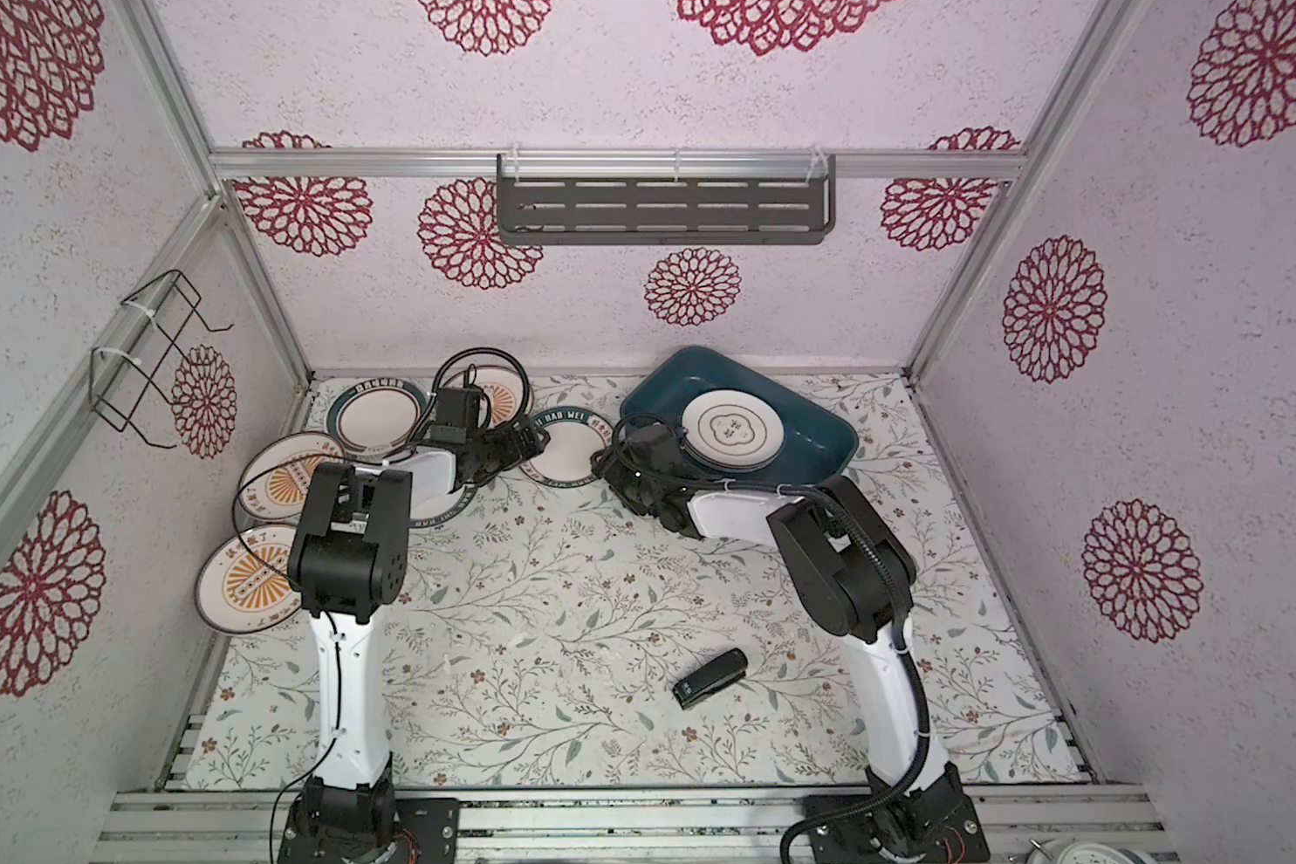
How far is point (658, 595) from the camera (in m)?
0.953
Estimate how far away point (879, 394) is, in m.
1.220
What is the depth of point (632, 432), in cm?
88.8
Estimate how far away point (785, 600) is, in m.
0.950
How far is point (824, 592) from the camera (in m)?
0.588
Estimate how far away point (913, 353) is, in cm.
126.2
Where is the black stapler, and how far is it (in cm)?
(736, 661), 84.9 cm
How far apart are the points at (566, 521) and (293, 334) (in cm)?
63.3
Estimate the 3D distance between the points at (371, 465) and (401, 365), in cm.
67.0
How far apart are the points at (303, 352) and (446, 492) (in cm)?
61.8
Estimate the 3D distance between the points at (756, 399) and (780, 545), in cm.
57.7
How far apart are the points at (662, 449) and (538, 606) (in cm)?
30.0
